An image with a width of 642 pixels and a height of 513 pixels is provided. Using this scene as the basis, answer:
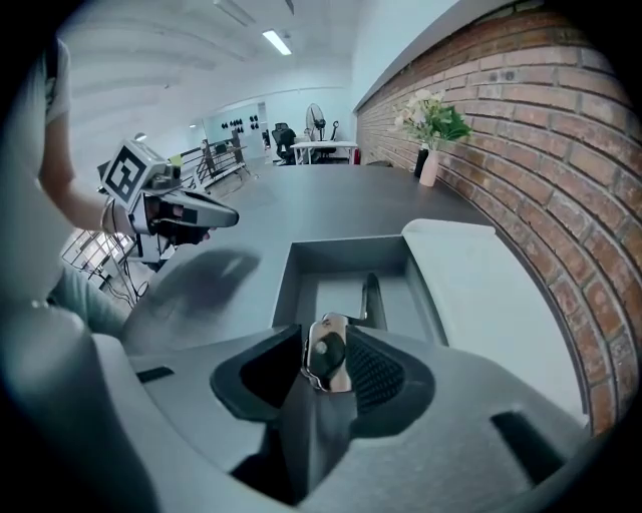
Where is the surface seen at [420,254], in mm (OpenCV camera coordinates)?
(88, 3, 122)

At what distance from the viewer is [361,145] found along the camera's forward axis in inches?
108.15

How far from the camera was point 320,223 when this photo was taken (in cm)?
29.1

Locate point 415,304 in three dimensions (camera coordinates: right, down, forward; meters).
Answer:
(0.103, 0.058, 0.148)

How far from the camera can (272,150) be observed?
4.21 m

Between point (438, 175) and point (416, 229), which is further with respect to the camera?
point (438, 175)

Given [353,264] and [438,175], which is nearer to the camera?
[353,264]

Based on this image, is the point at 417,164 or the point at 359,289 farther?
the point at 417,164

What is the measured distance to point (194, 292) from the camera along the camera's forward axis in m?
0.18

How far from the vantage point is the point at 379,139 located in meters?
1.47

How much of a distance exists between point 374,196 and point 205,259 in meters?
0.41

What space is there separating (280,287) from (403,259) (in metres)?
0.14

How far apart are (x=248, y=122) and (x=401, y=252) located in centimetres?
604.3

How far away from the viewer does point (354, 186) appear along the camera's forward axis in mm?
441

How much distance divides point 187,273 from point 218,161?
4.38 m

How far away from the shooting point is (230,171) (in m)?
3.36

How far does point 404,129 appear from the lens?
0.39 meters
